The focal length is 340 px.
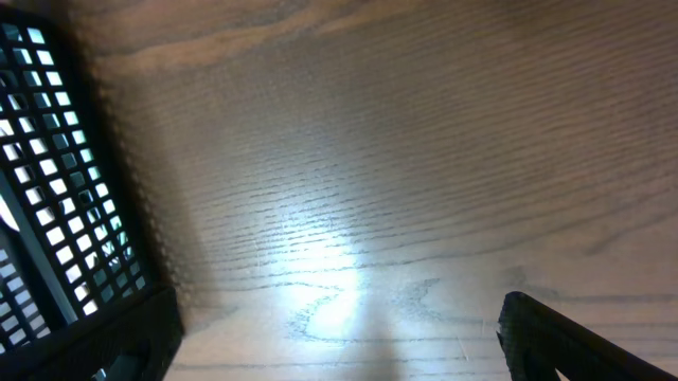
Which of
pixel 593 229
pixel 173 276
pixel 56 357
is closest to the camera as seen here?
pixel 56 357

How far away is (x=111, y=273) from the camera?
0.743 ft

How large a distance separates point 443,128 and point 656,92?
0.120 m

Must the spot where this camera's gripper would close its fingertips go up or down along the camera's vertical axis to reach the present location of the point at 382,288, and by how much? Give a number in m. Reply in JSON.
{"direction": "down", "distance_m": 0.040}

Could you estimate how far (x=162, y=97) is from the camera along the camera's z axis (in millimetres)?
231

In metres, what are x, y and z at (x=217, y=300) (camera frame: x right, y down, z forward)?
(-0.096, 0.091, 0.280)

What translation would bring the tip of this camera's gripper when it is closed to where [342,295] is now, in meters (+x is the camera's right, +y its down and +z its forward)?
(0.006, 0.048, 0.170)

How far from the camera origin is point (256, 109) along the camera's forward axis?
0.742ft

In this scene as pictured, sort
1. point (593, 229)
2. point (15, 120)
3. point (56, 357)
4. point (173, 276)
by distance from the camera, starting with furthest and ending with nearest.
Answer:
point (173, 276), point (593, 229), point (15, 120), point (56, 357)

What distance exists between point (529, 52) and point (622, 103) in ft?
0.209

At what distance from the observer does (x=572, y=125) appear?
0.207 metres

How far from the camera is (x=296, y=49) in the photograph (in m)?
0.211

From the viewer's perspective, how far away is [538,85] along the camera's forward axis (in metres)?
0.202

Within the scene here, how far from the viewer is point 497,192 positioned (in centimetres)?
22.5

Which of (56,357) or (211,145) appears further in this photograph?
(211,145)

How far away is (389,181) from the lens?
0.760 feet

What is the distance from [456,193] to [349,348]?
0.155 meters

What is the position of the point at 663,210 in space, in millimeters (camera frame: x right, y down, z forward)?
(209, 13, 217)

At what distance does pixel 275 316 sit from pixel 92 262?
0.136m

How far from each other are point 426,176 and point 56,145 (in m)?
0.228

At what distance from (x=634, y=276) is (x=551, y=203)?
81 millimetres

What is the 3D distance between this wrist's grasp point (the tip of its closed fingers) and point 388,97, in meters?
0.154

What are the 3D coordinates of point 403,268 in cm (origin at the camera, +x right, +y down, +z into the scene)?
(4.9, 5.8, 25.2)

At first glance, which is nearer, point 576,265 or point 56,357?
point 56,357

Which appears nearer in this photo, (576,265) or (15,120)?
(15,120)

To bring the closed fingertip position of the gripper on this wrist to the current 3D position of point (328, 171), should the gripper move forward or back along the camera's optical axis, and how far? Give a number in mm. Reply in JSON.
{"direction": "forward", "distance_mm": 140}

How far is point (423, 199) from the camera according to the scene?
0.233 m
